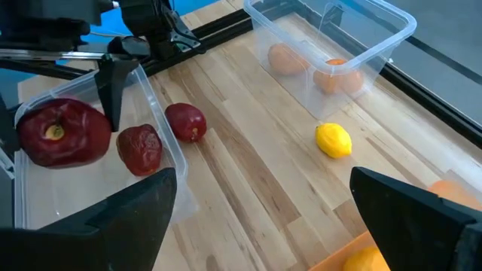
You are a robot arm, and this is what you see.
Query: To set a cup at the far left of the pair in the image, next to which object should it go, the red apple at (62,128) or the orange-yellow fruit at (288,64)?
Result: the red apple
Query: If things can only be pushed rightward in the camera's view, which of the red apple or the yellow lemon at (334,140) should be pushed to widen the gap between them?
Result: the yellow lemon
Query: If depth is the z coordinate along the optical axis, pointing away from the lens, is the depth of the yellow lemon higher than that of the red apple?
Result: yes
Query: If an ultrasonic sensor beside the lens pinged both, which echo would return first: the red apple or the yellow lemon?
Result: the red apple
